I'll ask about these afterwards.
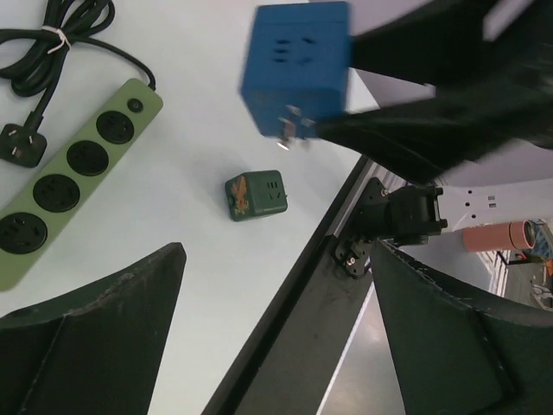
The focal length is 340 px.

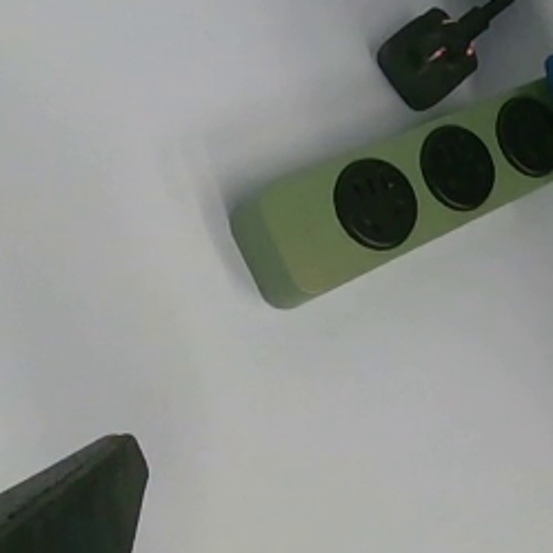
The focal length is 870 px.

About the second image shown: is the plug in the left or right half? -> Right
